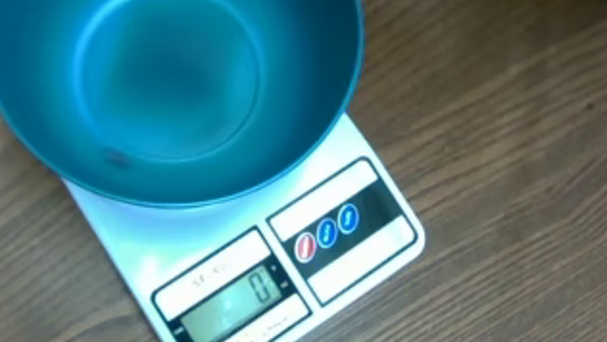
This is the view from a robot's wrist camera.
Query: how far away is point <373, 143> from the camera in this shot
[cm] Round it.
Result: 38
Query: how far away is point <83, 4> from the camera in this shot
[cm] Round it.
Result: 32
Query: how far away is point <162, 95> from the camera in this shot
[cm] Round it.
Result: 33
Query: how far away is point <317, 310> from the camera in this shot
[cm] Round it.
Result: 34
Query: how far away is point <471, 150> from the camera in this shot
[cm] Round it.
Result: 40
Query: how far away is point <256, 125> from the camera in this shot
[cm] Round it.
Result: 33
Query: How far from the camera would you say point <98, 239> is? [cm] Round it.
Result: 32
